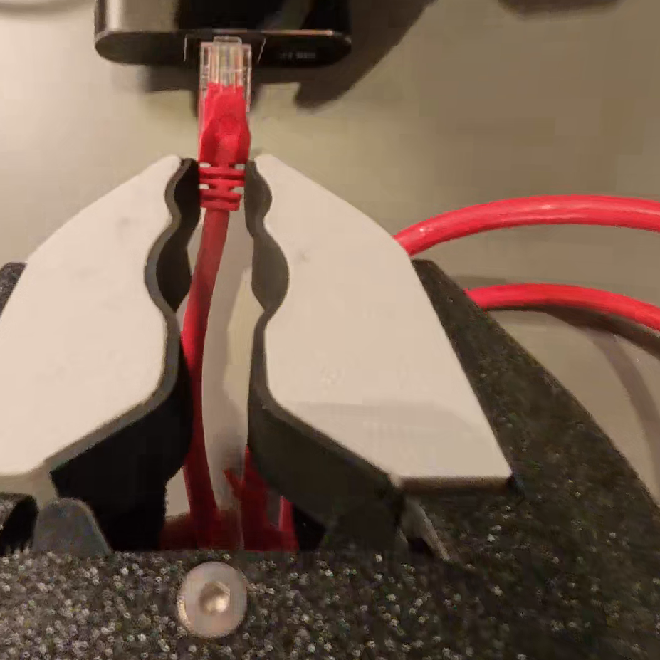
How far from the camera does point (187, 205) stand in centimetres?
11.4

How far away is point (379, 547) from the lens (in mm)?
64

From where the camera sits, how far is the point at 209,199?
0.419 feet

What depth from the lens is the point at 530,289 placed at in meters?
0.176

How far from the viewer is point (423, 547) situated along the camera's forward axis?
0.068 metres

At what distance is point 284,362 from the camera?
79 mm

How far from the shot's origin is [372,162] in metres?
0.176

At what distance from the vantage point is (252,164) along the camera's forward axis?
11.5 centimetres

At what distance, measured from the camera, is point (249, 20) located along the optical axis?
147mm
